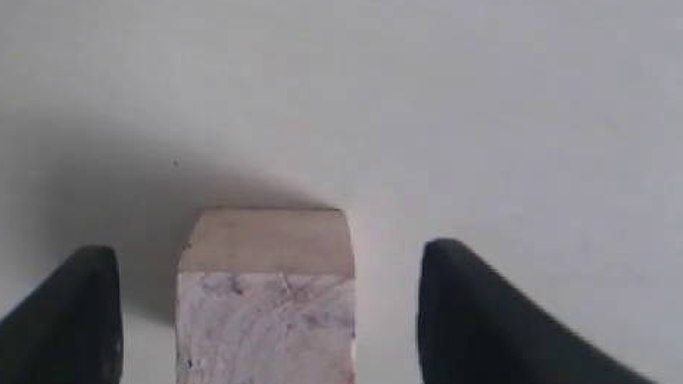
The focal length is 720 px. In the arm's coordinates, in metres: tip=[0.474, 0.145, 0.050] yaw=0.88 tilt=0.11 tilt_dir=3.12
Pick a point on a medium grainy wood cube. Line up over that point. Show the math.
Medium grainy wood cube: pixel (265, 311)
Going straight down, the gripper lands at: (282, 147)
Gap right in the image: about -0.002 m
Gap up in the image: about -0.021 m
Image right, in the arm's axes = (cos(yaw), sin(yaw)) = (cos(0.88), sin(0.88)) = (0.637, 0.771)
Image up, in the arm's axes = (-sin(yaw), cos(yaw)) = (-0.771, 0.637)
Move = gap right * image right + gap up * image up = -0.002 * (0.637, 0.771) + (-0.021) * (-0.771, 0.637) = (0.015, -0.015) m
Target = tip + move = (0.474, 0.145) + (0.015, -0.015) = (0.489, 0.130) m
Distance to move = sqrt(0.015^2 + (-0.015)^2) = 0.021 m
Lined up before the move (within 0.02 m)? 0.021 >= 0.02, so no
